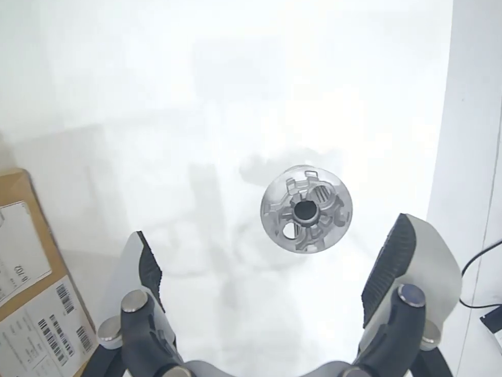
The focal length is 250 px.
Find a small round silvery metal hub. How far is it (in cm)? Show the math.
Position in the image: (306, 215)
Edges: (275, 242), (338, 178)
Size in pixels = sqrt((338 - 275)^2 + (242 - 178)^2) = 90 px
Actual size: about 5.5 cm
Depth = focal length * actual size / size in pixels = 250 * 5.5 / 90 = 15.3 cm
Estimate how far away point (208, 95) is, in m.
0.186
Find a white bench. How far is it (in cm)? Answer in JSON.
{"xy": [214, 90], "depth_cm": 18.5}
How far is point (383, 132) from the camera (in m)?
0.190
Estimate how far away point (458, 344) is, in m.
0.895
